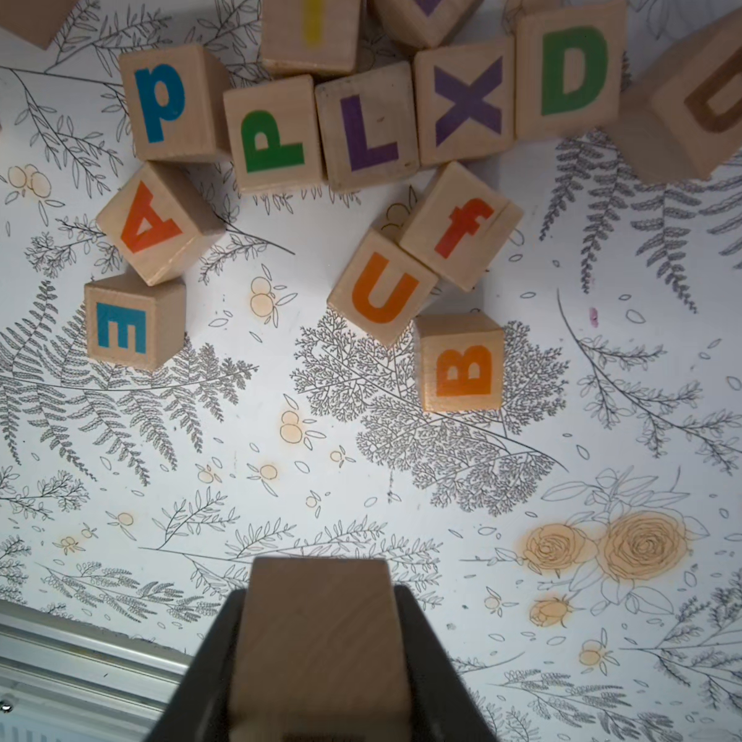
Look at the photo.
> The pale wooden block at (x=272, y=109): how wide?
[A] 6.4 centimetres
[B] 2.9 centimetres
[B] 2.9 centimetres
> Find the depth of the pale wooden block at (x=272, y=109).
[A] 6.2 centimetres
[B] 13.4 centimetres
[B] 13.4 centimetres
